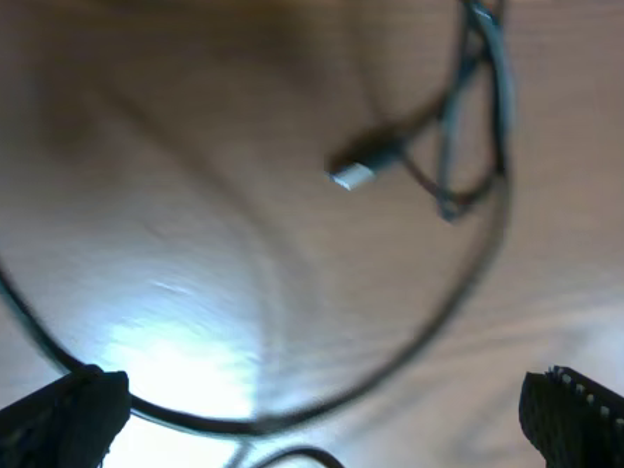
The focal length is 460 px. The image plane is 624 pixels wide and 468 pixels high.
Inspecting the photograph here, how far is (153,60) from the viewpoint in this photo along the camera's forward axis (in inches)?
6.55

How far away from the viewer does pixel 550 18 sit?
0.721 ft

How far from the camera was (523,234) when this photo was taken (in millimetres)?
233

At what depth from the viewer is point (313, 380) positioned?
0.20 m

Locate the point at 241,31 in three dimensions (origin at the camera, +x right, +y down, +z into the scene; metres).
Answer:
(-0.027, -0.078, 0.175)

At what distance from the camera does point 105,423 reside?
0.10 m

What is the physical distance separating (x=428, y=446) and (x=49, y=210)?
20.4cm

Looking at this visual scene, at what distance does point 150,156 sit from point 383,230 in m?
0.10

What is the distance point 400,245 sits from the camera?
21.0cm

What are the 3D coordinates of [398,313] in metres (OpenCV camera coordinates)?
(0.041, 0.037, 0.214)

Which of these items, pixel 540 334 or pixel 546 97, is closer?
pixel 546 97

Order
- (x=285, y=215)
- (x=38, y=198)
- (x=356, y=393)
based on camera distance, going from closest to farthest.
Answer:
(x=38, y=198) → (x=285, y=215) → (x=356, y=393)

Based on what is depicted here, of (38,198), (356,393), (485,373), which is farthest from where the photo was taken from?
(485,373)

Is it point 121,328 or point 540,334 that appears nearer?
point 121,328

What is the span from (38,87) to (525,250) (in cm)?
22.6

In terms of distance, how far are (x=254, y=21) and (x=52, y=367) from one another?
5.92 inches

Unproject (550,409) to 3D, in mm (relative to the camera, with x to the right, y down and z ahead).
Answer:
(49, 36, 92)

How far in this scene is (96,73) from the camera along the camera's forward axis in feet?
0.53

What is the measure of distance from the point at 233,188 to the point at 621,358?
255 mm

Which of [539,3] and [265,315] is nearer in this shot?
[265,315]

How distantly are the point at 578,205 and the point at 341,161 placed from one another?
0.464ft

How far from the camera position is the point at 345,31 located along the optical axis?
7.38 inches

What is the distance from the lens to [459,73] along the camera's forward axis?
20.7cm
